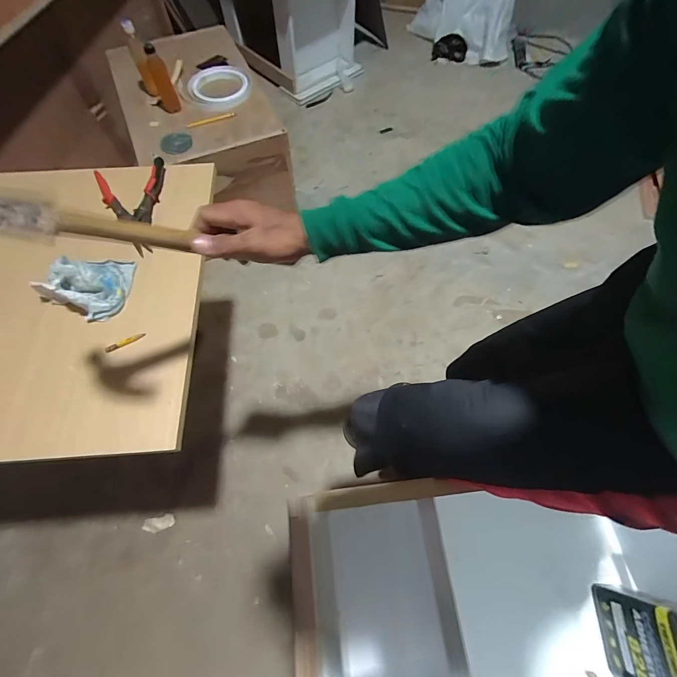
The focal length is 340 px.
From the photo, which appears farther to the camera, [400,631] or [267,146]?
[267,146]

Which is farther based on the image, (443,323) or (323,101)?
(323,101)

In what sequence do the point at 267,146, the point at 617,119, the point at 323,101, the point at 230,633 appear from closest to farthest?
the point at 617,119
the point at 230,633
the point at 267,146
the point at 323,101

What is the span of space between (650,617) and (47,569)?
1.532 meters

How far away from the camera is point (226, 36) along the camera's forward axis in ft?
4.408

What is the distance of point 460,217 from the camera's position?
0.376 metres

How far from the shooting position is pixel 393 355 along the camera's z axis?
128.6 cm

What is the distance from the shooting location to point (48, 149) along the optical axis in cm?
136.3

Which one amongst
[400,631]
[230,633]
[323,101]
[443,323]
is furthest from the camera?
[323,101]

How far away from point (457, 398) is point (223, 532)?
955mm

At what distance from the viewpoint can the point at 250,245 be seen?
36.3 centimetres

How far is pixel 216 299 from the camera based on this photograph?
1.370 m

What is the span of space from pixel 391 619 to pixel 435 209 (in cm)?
91.1

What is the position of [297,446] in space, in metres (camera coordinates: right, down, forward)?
(-0.134, 0.354, 1.119)

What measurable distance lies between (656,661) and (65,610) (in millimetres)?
1441

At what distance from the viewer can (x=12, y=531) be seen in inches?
40.38

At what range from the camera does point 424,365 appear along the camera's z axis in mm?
1254

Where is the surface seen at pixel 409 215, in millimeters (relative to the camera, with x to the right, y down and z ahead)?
(78, -135, 375)

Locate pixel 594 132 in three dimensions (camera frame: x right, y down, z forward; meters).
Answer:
(0.181, -0.146, 0.242)

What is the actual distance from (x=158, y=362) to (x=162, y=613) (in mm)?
847

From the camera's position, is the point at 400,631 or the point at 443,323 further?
the point at 443,323

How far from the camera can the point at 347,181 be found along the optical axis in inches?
67.79

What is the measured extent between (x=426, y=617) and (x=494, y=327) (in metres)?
0.968
